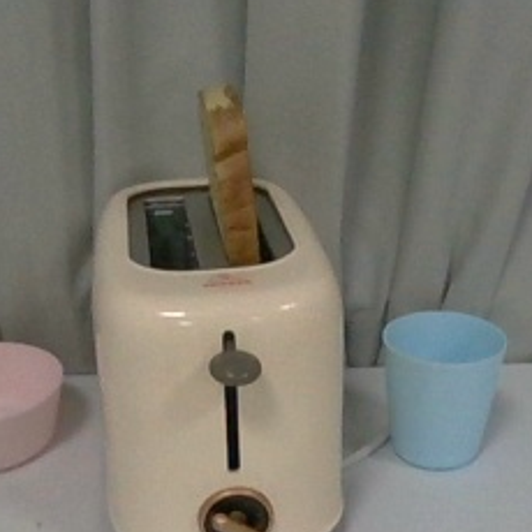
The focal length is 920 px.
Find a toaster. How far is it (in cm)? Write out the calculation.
Location: (218, 352)
Edge pixels: (98, 371), (341, 371)
Size in pixels = 341 - 98 = 243 px
True size: about 12.3 cm
Distance from the camera = focal length * true size / size in pixels = 920 * 12.3 / 243 = 46.6 cm
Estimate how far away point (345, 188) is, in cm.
61.6
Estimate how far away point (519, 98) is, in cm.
57.8
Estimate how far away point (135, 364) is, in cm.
44.8
